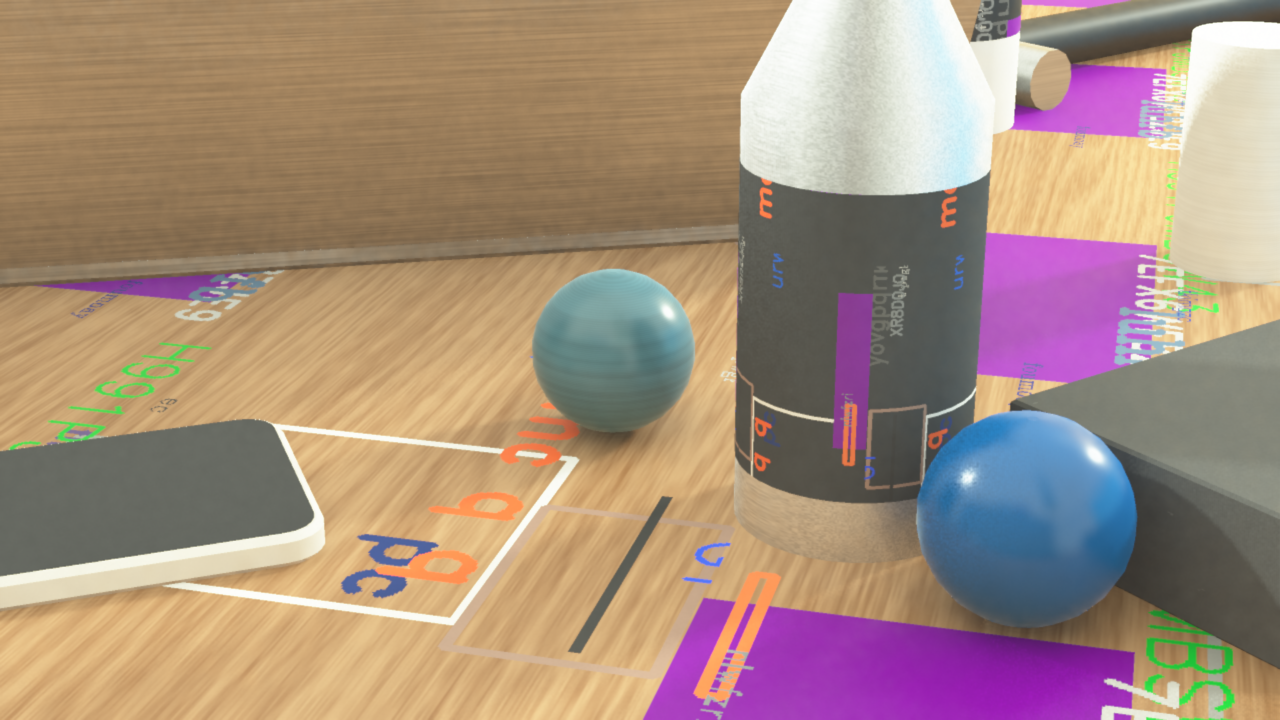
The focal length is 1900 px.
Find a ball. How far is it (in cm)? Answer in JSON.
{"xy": [1026, 518], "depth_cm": 38.0}
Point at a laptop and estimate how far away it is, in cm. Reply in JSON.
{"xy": [366, 131], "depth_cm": 59.4}
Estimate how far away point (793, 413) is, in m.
0.425
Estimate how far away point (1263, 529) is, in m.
0.384
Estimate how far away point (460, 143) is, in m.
0.605
